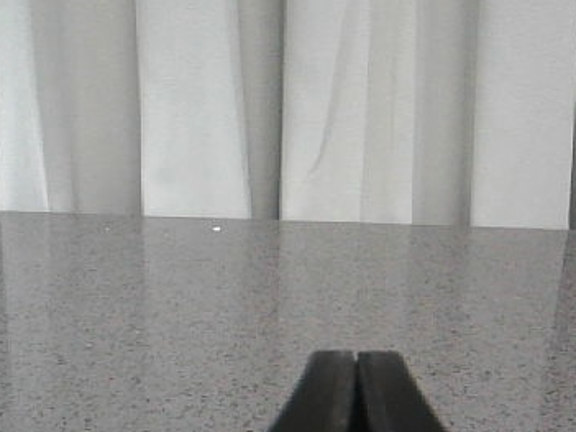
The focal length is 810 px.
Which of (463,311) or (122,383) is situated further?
(463,311)

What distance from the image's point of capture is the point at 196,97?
74.8 centimetres

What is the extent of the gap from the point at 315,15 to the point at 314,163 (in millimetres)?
133

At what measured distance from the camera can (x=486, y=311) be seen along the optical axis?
1.829ft

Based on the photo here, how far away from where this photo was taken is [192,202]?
0.778 meters

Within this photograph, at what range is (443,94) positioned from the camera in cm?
74.2

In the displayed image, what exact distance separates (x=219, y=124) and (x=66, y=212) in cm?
17.0

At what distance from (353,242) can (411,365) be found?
0.806 ft

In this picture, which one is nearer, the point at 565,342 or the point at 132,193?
the point at 565,342

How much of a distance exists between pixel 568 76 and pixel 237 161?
0.314m

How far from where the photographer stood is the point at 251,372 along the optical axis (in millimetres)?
464

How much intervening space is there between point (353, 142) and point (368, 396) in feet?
2.140

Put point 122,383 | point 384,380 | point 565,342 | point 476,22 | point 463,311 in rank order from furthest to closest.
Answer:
point 476,22 → point 463,311 → point 565,342 → point 122,383 → point 384,380

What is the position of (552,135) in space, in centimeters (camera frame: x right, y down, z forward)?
(24.5, -7.5, 73.3)

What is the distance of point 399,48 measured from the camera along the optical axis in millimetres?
718

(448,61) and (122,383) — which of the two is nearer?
(122,383)

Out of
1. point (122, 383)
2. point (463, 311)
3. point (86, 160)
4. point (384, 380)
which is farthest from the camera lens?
point (86, 160)

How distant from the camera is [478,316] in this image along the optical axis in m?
0.547

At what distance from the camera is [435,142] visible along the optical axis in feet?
2.469

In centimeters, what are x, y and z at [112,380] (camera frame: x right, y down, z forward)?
(-9.6, 9.0, 45.4)

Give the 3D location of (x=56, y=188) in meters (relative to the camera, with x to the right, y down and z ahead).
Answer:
(-0.217, -0.026, 0.786)

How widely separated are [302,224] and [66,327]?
28.8 cm

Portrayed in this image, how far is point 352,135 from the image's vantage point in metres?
0.739
